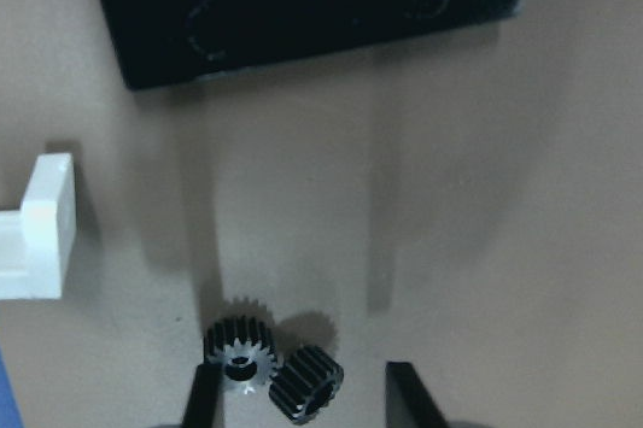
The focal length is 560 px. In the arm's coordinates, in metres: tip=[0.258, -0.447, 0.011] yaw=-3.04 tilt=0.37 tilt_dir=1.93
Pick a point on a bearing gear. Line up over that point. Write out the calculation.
Bearing gear: pixel (241, 345)
Spot straight below the gripper: (298, 373)
Gap right in the picture ≈ -0.017 m
Gap up in the picture ≈ 0.013 m
Picture right, in the arm's axes = (cos(yaw), sin(yaw)) = (cos(-3.04), sin(-3.04)) = (-0.995, -0.101)
Picture up, in the arm's axes = (-sin(yaw), cos(yaw)) = (0.101, -0.995)
Move = gap right * picture right + gap up * picture up = -0.017 * (-0.995, -0.101) + 0.013 * (0.101, -0.995) = (0.018, -0.011) m
Target = tip + move = (0.258, -0.447) + (0.018, -0.011) = (0.276, -0.458) m
Distance to move = sqrt(0.018^2 + (-0.011)^2) = 0.021 m
Lined up before moving (within 0.02 m)? 0.021 >= 0.02, so no
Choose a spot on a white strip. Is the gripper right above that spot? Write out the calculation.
White strip: pixel (5, 252)
Spot straight below the gripper: (298, 373)
Gap right in the picture ≈ -0.071 m
Gap up in the picture ≈ 0.053 m
Picture right, in the arm's axes = (cos(yaw), sin(yaw)) = (cos(-3.04), sin(-3.04)) = (-0.995, -0.101)
Picture up, in the arm's axes = (-sin(yaw), cos(yaw)) = (0.101, -0.995)
Move = gap right * picture right + gap up * picture up = -0.071 * (-0.995, -0.101) + 0.053 * (0.101, -0.995) = (0.076, -0.046) m
Target = tip + move = (0.258, -0.447) + (0.076, -0.046) = (0.334, -0.493) m
Distance to move = sqrt(0.076^2 + (-0.046)^2) = 0.089 m
Lined up (within 0.02 m)? 0.089 >= 0.02, so no
